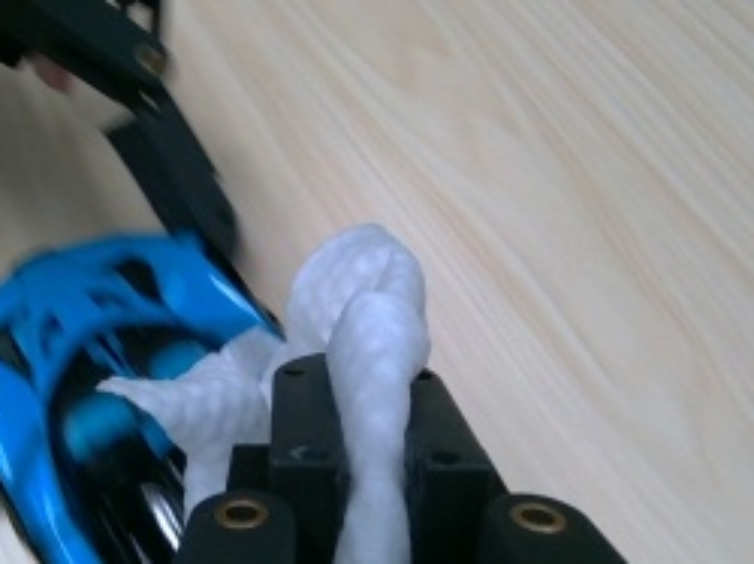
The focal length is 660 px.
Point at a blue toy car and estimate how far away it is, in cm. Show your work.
Pixel: (116, 309)
Edges: (0, 502), (237, 283)
Span in pixels = √((237 − 0)² + (502 − 283)²) = 323 px
True span ≈ 6.4 cm
Depth = focal length × true span / span in pixels = 660 × 6.4 / 323 = 13.1 cm
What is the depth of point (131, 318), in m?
0.137
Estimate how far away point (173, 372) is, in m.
0.129
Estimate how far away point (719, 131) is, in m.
0.211
